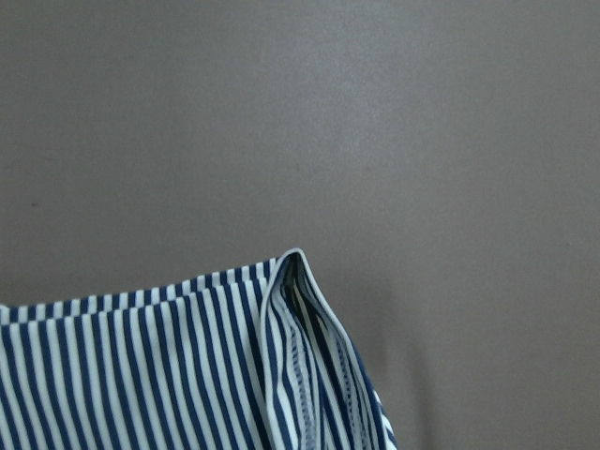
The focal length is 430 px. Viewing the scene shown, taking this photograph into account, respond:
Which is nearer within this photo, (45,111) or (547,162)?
(45,111)

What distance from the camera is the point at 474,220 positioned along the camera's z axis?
21.3cm

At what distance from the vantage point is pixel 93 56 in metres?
0.203

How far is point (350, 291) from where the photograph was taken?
0.659 ft

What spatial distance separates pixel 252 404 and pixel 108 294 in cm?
7.7

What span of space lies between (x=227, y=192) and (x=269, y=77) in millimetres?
61

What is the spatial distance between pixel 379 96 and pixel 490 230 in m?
0.087

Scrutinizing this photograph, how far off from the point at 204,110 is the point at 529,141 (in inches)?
6.48

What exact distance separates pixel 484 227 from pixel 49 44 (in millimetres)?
225

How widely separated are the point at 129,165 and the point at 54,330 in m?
0.077

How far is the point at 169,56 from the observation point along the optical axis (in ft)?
0.682

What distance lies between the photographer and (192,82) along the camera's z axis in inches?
8.16

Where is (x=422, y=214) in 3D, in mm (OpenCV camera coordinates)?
(59, -5, 211)

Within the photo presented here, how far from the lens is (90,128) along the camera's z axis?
0.651 ft

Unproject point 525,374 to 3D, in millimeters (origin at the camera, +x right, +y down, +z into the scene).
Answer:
(106, 71, 204)

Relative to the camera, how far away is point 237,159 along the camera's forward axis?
8.05 inches

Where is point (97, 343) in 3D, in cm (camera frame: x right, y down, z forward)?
(-8.4, 5.0, 17.9)

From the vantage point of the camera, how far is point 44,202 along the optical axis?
191 millimetres

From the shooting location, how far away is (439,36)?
227 mm
